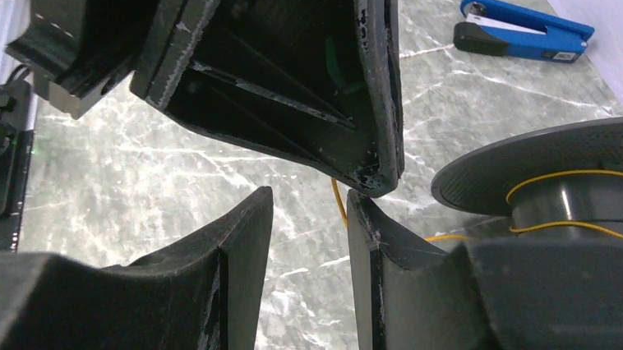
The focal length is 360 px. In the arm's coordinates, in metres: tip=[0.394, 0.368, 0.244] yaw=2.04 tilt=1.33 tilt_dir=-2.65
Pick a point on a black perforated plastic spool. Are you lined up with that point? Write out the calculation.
Black perforated plastic spool: pixel (618, 144)
Going straight down, the gripper lands at: (309, 195)
Gap right in the image: about 0.175 m
Gap up in the image: about 0.047 m
Image right, in the arm's axes = (cos(yaw), sin(yaw)) = (cos(2.04), sin(2.04)) = (-0.452, 0.892)
Image up, in the arm's axes = (-sin(yaw), cos(yaw)) = (-0.892, -0.452)
Move = gap right * image right + gap up * image up = 0.175 * (-0.452, 0.892) + 0.047 * (-0.892, -0.452) = (-0.121, 0.135) m
Goal = tip + move = (0.394, 0.368) + (-0.121, 0.135) = (0.273, 0.503) m
Distance to move = sqrt((-0.121)^2 + 0.135^2) = 0.181 m
Lined up (within 0.02 m)? 0.181 >= 0.02, so no
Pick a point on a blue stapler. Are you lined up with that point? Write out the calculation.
Blue stapler: pixel (502, 29)
Going straight down, the gripper lands at: (309, 195)
Gap right in the image: about 0.203 m
Gap up in the image: about 0.272 m
Image right, in the arm's axes = (cos(yaw), sin(yaw)) = (cos(2.04), sin(2.04)) = (-0.452, 0.892)
Image up, in the arm's axes = (-sin(yaw), cos(yaw)) = (-0.892, -0.452)
Move = gap right * image right + gap up * image up = 0.203 * (-0.452, 0.892) + 0.272 * (-0.892, -0.452) = (-0.334, 0.058) m
Goal = tip + move = (0.394, 0.368) + (-0.334, 0.058) = (0.060, 0.426) m
Distance to move = sqrt((-0.334)^2 + 0.058^2) = 0.339 m
Lined up (within 0.02 m)? 0.339 >= 0.02, so no
